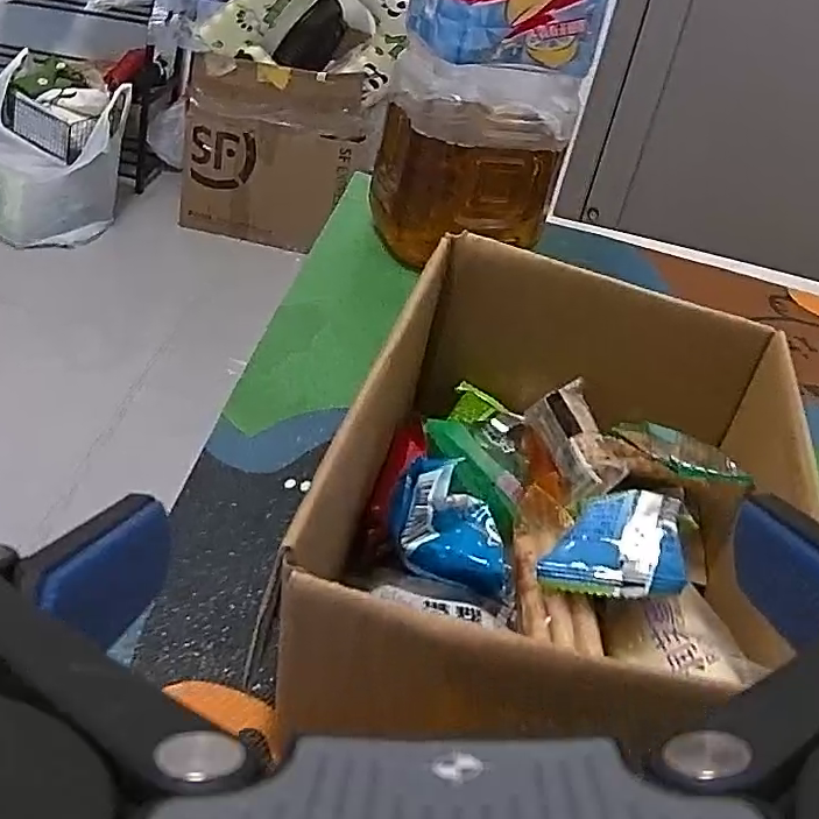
To fit around the blue packet @ 446,536, the fingers should spread 0.03 m.
Comparing the blue packet @ 446,536 with the white plastic bag @ 32,199, the object at greater depth is the white plastic bag.
The z-distance from the camera to the cardboard box @ 272,136 is 1.75 m.
